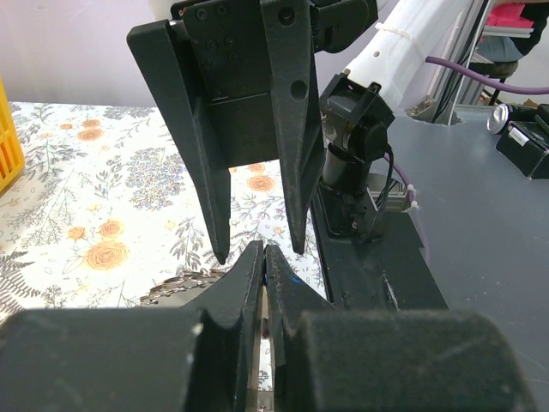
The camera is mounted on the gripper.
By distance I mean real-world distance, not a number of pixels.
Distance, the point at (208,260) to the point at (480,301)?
0.293m.
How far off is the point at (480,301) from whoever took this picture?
0.351m.
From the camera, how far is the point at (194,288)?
0.331m.
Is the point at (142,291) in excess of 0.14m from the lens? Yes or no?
Yes.
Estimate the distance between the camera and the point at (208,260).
0.369m.
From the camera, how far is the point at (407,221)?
0.438m.
